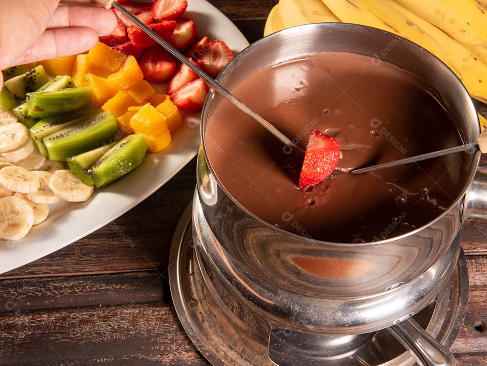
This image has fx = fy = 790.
camera-to-kiwi slice at pixel x=80, y=137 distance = 57cm
camera-to-sliced banana at pixel x=11, y=218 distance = 53cm
camera-to-orange mango chunk at pixel x=151, y=128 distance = 55cm
camera-to-surface at x=484, y=189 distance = 42cm
camera-to-surface at x=196, y=42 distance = 63cm
camera-to-surface at x=456, y=133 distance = 43cm
depth of the surface at x=182, y=12 = 62cm
